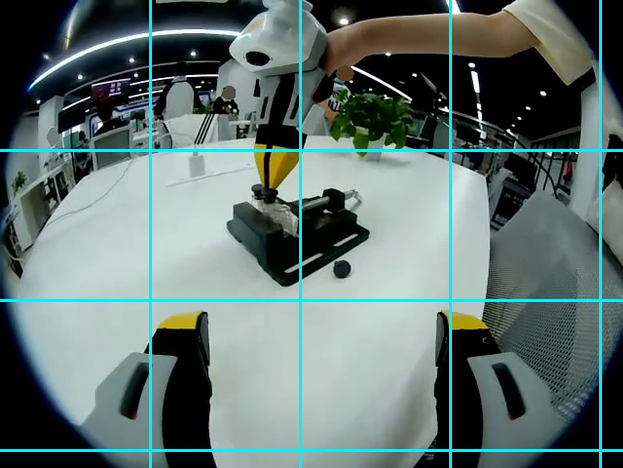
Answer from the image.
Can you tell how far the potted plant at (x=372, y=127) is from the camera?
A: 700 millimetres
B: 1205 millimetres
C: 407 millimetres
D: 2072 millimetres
A
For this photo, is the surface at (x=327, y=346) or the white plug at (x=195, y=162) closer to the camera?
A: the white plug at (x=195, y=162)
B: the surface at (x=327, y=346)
B
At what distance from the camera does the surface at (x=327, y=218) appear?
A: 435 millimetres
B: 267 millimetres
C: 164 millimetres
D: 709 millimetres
B
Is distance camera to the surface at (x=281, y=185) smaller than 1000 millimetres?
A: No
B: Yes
B
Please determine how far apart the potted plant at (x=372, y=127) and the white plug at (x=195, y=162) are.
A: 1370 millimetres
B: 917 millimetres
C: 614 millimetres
C
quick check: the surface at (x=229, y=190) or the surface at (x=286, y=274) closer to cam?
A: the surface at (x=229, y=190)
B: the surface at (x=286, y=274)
B
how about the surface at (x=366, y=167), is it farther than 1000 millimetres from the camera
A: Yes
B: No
B
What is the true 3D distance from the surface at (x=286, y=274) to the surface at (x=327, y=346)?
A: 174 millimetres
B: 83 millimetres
B
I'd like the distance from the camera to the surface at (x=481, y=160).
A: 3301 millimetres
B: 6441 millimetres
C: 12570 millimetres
A
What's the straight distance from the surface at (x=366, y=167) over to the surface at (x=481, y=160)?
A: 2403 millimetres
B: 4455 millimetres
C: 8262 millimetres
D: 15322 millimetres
B
